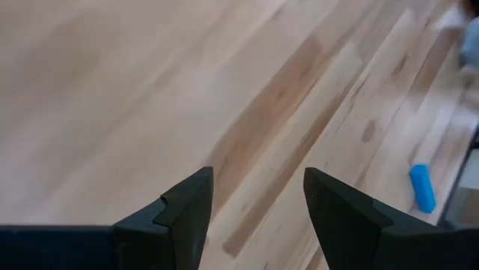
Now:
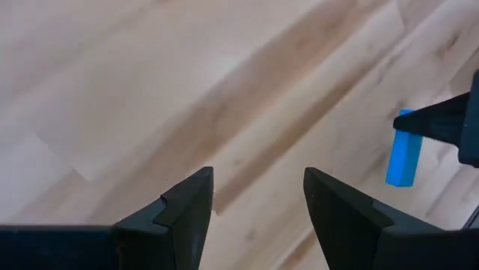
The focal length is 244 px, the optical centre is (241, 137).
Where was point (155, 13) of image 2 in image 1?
[156, 98]
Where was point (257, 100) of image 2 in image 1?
[252, 151]
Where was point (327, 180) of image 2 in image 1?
on the gripper
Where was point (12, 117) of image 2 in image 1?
[46, 216]
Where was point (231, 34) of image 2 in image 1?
[222, 100]
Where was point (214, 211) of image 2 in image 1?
[230, 256]
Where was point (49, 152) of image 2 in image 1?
hidden
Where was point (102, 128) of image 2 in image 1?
[125, 207]
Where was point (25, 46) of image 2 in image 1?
[52, 152]
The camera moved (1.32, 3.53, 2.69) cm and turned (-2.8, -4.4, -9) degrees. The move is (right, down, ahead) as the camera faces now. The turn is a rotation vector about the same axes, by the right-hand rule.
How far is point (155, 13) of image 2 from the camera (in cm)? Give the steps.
In image 1: (156, 98)
Lens distortion: small
With the camera's turn undone = (156, 98) rotated by (2.8, 4.4, 9) degrees = (184, 75)
Parallax in y = 75 - 13 = 62 px
Pixels from centre = 75 - 137 = -62 px
Depth = (focal length * move down - pixels from centre * move ahead) / parallax = (244 * 3.53 - (-62) * 2.69) / 62 = (861.32 - (-166.78)) / 62 = 1028.1 / 62 = 16.6 cm
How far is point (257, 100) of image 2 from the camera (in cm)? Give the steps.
In image 1: (252, 151)
Lens distortion: small
With the camera's turn undone = (252, 151) rotated by (2.8, 4.4, 9) degrees = (269, 142)
Parallax in y = 142 - 100 = 42 px
Pixels from centre = 142 - 137 = 5 px
Depth = (focal length * move down - pixels from centre * move ahead) / parallax = (244 * 3.53 - 5 * 2.69) / 42 = (861.32 - 13.45) / 42 = 847.87 / 42 = 20.2 cm
